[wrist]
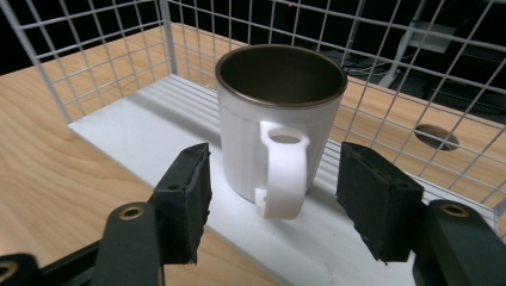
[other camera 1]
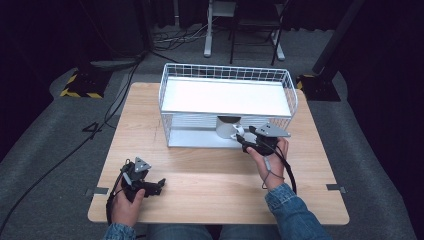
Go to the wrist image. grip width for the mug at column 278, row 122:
7.8 centimeters
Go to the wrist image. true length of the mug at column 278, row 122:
12.7 centimeters
